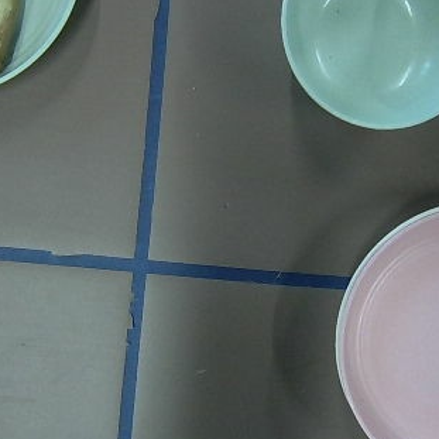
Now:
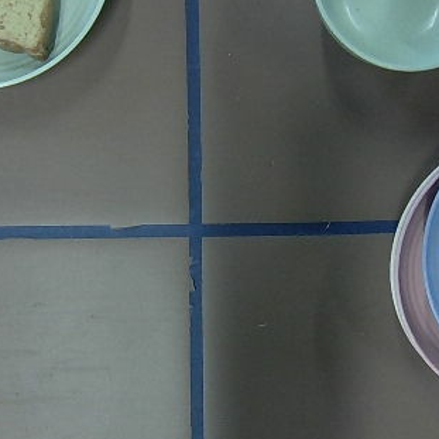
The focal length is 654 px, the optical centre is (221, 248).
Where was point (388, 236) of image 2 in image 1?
[339, 292]
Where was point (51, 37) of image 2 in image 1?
[9, 51]
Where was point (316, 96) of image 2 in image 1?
[280, 141]
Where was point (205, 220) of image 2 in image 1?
[151, 256]
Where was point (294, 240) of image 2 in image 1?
[242, 286]
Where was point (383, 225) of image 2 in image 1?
[335, 280]
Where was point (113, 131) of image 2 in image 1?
[65, 155]
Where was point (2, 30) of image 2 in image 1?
out of view
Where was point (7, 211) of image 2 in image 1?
out of view
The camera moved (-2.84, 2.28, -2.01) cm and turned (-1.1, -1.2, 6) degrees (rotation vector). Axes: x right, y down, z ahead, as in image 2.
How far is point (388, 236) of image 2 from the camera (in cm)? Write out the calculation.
Match in image 1: (339, 292)
Lens distortion: small
Corrected for the turn = (339, 292) rotated by (1.1, 1.2, -6) degrees = (356, 266)
Disparity in x = 356 - 388 = -32 px
Pixels from centre = 356 - 221 = 135 px
Depth = (focal length * move right - pixels from centre * move ahead) / disparity = (654 * (-2.84) - 135 * (-2.01)) / (-32) = (-1857.36 - (-271.35)) / (-32) = -1586.01 / (-32) = 49.6 cm
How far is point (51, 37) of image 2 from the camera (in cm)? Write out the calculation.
Match in image 1: (9, 51)
Lens distortion: small
Corrected for the turn = (9, 51) rotated by (1.1, 1.2, -6) degrees = (3, 61)
Disparity in x = 3 - 51 = -48 px
Pixels from centre = 3 - 221 = -218 px
Depth = (focal length * move right - pixels from centre * move ahead) / disparity = (654 * (-2.84) - (-218) * (-2.01)) / (-48) = (-1857.36 - 438.18) / (-48) = -2295.54 / (-48) = 47.8 cm
